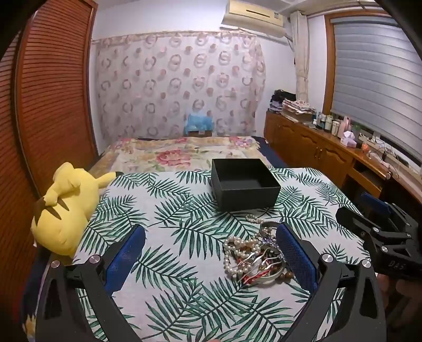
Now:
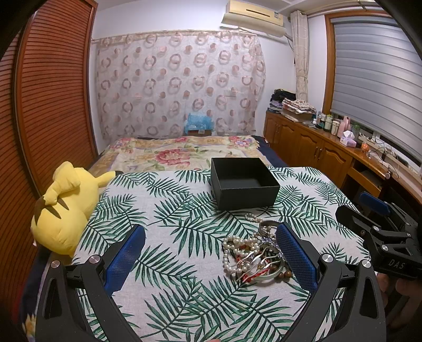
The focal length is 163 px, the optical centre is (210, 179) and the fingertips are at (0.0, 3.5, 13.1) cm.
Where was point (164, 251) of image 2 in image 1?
[165, 253]
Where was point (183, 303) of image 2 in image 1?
[184, 305]
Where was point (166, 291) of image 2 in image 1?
[167, 293]
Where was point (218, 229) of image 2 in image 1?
[219, 230]
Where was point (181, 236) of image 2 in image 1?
[182, 238]
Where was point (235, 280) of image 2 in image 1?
[236, 281]
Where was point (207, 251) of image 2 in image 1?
[208, 252]
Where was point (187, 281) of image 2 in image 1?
[188, 282]
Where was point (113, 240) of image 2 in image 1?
[113, 241]
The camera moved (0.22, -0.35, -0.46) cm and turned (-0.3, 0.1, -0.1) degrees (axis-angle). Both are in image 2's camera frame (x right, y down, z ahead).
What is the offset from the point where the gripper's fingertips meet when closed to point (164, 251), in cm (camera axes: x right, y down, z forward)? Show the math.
Same point in image 1: (165, 253)
Lens distortion: too large to triangulate
Depth ~ 23.9 cm
Right of the camera ~ -7.6 cm
Down from the camera ~ 11.9 cm
Offset = (right, down, depth) - fingertips = (-7.6, 11.9, 23.9) - (0.0, 3.5, 13.1) = (-7.6, 8.4, 10.8) cm
Is that point where the fingertips would close? no
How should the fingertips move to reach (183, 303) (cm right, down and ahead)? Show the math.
Same point in image 1: (184, 305)
Lens distortion: too large to triangulate
Depth ~ 17.0 cm
Right of the camera ~ -3.6 cm
Down from the camera ~ 16.9 cm
Offset = (right, down, depth) - fingertips = (-3.6, 16.9, 17.0) - (0.0, 3.5, 13.1) = (-3.6, 13.4, 3.9) cm
Is that point where the fingertips would close? no
